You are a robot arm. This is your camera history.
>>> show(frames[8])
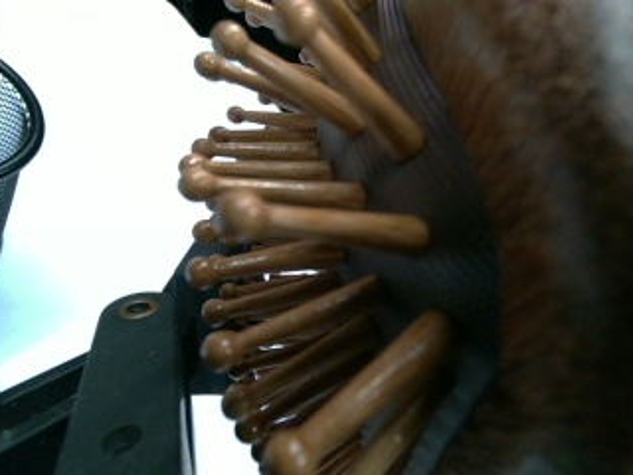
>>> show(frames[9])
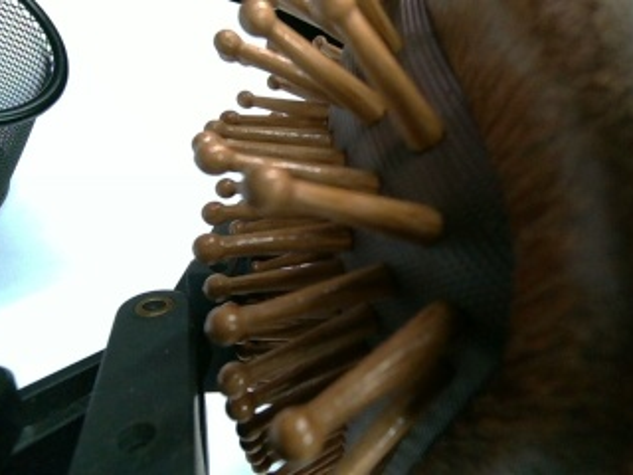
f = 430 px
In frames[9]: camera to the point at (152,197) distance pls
Roughly 30.2 cm
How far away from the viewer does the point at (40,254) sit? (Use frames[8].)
Roughly 25.9 cm
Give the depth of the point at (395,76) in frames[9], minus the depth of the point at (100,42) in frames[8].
-33.5 cm
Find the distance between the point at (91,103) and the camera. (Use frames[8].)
Roughly 34.9 cm
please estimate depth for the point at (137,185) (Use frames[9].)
Roughly 29.7 cm
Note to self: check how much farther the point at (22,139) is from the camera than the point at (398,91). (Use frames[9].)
Roughly 12.9 cm
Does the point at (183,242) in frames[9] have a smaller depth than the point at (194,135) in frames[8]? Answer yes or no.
Yes
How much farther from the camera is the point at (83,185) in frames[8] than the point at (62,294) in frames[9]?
6.8 cm
